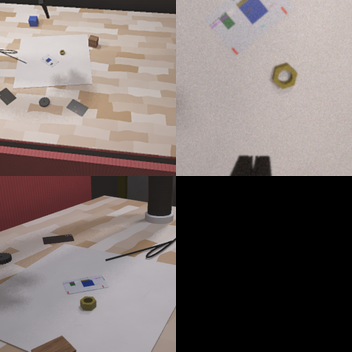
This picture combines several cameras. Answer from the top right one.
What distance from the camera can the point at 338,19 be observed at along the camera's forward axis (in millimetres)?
397

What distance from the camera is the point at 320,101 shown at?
1.397 ft

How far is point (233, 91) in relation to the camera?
1.353ft

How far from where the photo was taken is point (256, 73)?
408 mm

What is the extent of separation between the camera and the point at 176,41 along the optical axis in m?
0.389

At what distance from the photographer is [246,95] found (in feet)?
1.362

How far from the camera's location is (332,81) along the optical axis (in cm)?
42.0

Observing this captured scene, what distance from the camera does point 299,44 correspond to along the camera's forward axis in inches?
15.82
